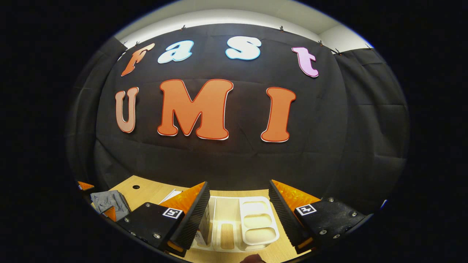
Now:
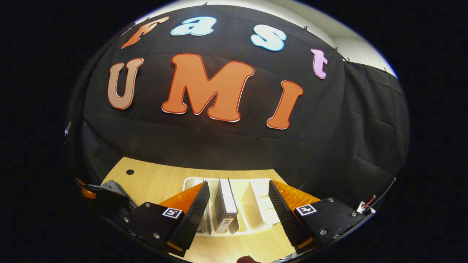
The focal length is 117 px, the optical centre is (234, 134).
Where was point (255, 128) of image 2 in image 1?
[248, 144]
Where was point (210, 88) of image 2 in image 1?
[194, 109]
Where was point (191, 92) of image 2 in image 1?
[179, 115]
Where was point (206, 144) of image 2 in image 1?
[201, 164]
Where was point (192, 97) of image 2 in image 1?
[180, 119]
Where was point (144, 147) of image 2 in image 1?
[149, 167]
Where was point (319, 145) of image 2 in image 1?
[333, 152]
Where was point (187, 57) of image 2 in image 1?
[171, 83]
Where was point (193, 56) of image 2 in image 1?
[176, 81]
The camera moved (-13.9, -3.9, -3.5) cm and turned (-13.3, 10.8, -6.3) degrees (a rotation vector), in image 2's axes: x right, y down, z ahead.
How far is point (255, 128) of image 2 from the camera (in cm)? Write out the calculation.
Same point in image 1: (248, 144)
Lens distortion: small
With the camera's turn undone = (248, 144) rotated by (13.3, -10.8, 6.3) degrees = (226, 117)
Disparity in x = 226 - 255 = -29 px
Pixels from centre = 226 - 234 = -8 px
Depth = (focal length · move right - pixels from centre · move ahead) / disparity = (117 · (-13.9) - (-8) · (-3.5)) / (-29) = (-1626.3 - 28) / (-29) = -1654.3 / (-29) = 57.0 cm
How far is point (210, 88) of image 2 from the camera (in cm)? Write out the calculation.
Same point in image 1: (194, 109)
Lens distortion: too large to triangulate
Depth by eye ≈ 43.6 cm
